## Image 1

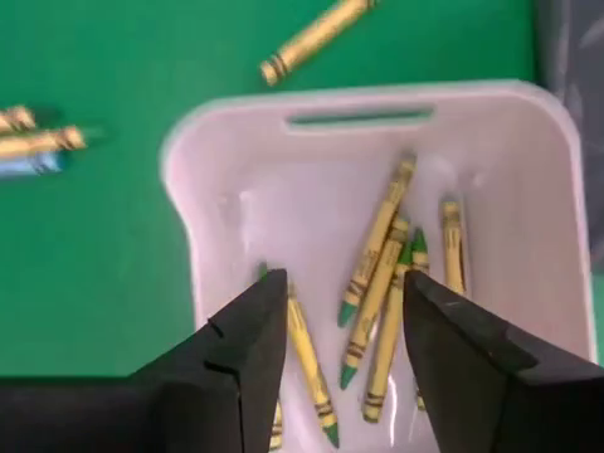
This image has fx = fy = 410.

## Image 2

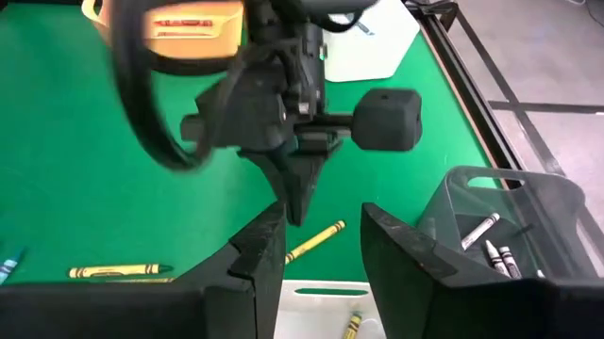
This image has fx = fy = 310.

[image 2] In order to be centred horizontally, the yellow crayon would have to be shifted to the right.
